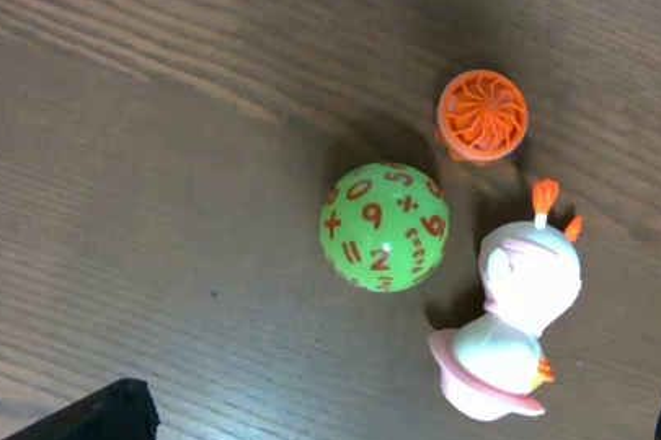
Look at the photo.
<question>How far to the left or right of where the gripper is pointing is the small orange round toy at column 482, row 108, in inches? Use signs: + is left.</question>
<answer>-1.9</answer>
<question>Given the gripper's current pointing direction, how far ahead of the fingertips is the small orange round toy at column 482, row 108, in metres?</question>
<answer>0.224</answer>
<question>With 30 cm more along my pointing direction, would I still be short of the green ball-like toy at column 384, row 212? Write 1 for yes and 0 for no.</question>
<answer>0</answer>
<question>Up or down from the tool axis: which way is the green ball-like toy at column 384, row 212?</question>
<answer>down</answer>
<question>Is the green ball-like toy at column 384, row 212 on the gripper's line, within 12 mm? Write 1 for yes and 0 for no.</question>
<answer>0</answer>
